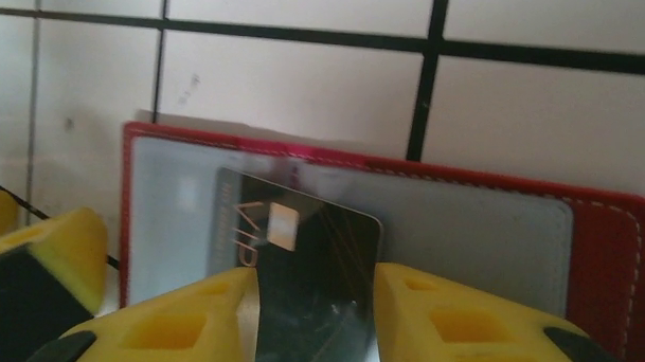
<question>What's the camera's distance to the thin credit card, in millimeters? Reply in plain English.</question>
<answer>Approximately 114mm.</answer>
